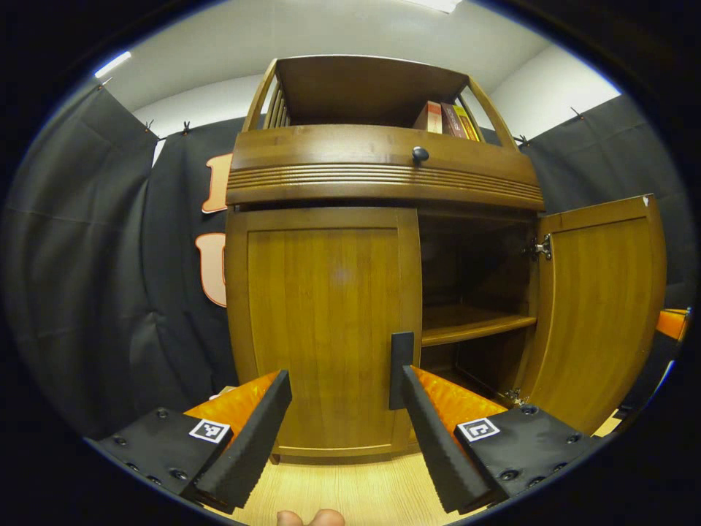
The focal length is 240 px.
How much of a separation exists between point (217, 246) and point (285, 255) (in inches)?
23.60

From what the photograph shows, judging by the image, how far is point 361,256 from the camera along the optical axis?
12.39 inches

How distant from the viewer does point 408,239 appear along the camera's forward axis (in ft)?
1.056

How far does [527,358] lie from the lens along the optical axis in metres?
0.345

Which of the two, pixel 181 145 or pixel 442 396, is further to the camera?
pixel 181 145

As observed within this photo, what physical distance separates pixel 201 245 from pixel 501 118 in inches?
41.59

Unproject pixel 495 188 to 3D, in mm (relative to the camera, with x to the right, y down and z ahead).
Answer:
(244, -143, 320)

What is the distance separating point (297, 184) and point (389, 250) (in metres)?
0.163

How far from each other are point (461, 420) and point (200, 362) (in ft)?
3.382

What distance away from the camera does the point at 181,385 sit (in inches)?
25.27

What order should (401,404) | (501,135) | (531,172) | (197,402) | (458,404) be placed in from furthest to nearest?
(197,402) → (501,135) → (531,172) → (401,404) → (458,404)

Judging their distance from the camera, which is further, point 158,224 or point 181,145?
point 181,145

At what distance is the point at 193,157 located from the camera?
788 millimetres

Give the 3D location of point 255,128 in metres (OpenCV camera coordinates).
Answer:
(-0.185, -0.306, 0.366)

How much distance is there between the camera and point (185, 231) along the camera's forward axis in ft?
2.483

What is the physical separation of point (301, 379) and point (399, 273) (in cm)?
22.8

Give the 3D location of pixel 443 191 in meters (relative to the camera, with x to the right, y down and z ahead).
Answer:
(0.137, -0.120, 0.310)

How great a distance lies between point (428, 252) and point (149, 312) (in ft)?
3.357

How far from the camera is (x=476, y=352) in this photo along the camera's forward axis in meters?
0.570

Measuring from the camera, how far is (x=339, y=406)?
303 millimetres

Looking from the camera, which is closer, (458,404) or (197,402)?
(458,404)

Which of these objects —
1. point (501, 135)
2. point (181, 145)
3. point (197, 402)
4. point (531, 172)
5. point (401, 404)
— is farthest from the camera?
point (181, 145)

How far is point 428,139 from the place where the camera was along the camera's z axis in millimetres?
321
